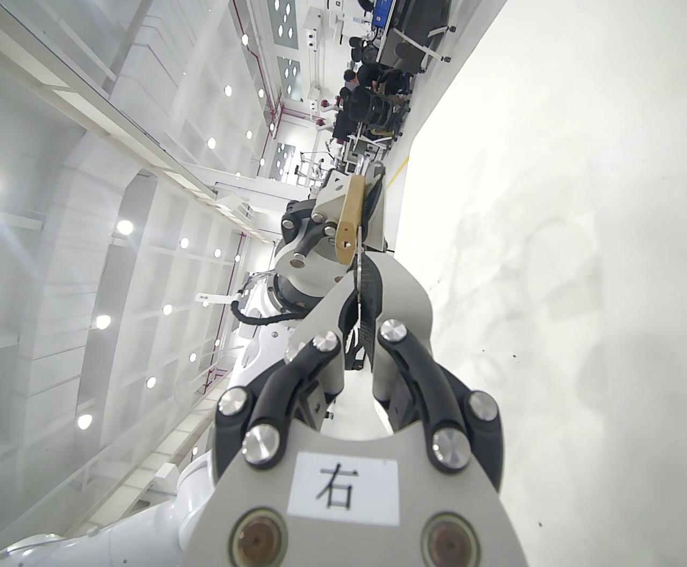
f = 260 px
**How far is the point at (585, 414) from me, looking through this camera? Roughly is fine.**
13 centimetres or so.

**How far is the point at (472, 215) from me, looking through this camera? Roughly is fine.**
29 centimetres or so.

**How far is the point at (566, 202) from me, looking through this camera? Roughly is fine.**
17 centimetres or so.

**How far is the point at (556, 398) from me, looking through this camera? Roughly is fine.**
15 centimetres or so.

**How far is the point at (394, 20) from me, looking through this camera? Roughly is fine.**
247 centimetres or so.

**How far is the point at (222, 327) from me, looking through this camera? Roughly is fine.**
610 centimetres or so.

